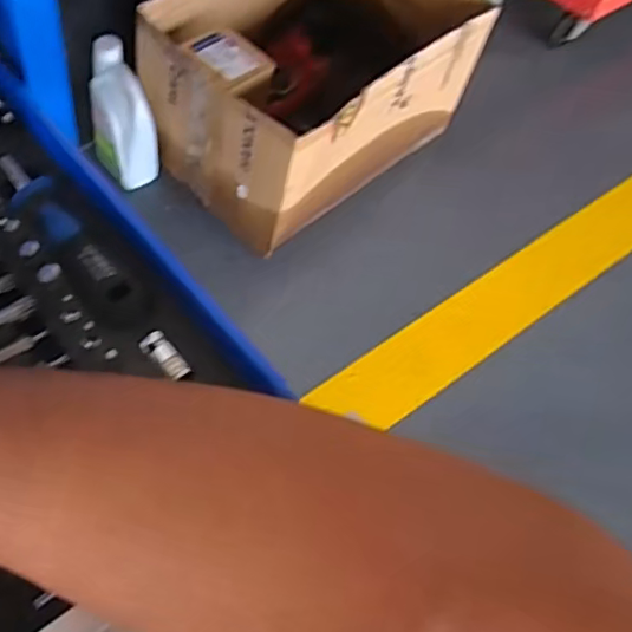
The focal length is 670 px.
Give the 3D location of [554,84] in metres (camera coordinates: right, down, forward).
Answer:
(0.426, -0.432, 1.436)

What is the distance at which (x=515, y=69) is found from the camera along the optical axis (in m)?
1.44

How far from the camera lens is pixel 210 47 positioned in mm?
1033

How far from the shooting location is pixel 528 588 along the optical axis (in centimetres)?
18.7

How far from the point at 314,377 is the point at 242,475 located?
80.6 centimetres

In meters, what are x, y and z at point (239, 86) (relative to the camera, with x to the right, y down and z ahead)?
(-0.121, -0.329, 0.989)

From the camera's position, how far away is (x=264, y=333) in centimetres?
99.2

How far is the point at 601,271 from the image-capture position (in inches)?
46.98

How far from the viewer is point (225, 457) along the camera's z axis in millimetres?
188

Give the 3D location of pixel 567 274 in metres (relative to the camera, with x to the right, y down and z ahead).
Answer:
(0.375, -0.059, 1.176)

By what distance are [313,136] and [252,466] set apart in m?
0.80

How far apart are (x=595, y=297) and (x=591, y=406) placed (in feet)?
0.58

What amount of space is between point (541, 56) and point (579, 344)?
24.68 inches

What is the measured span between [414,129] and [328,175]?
225mm

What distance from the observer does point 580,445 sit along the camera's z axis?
1118 millimetres

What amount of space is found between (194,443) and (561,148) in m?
1.28

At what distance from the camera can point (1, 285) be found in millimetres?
330

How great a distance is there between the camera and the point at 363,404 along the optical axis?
39.38 inches
